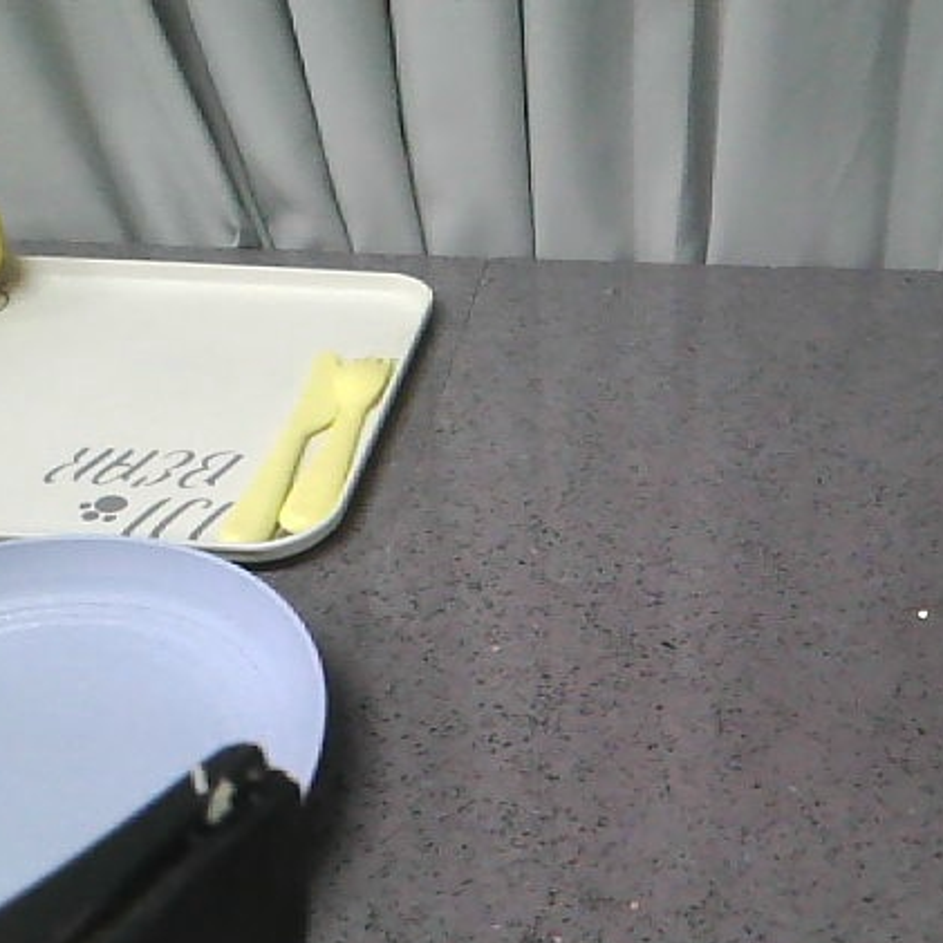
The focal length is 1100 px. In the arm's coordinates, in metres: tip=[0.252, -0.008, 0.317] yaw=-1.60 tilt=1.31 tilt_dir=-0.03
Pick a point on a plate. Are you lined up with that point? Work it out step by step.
Plate: at (88, 666)
Spot straight below the gripper: below the picture
Offset right in the picture ≈ -0.209 m
Offset up in the picture ≈ 0.227 m
Picture right, in the arm's axes = (cos(yaw), sin(yaw)) = (cos(-1.60), sin(-1.60)) = (-0.029, -1.000)
Picture up, in the arm's axes = (-sin(yaw), cos(yaw)) = (1.000, -0.029)
Move = offset right * picture right + offset up * picture up = -0.209 * (-0.029, -1.000) + 0.227 * (1.000, -0.029) = (0.233, 0.202) m
Target = tip + move = (0.252, -0.008) + (0.233, 0.202) = (0.485, 0.194) m
Distance to move = sqrt(0.233^2 + 0.202^2) = 0.308 m
Lined up (within 0.02 m)? 0.308 >= 0.02, so no
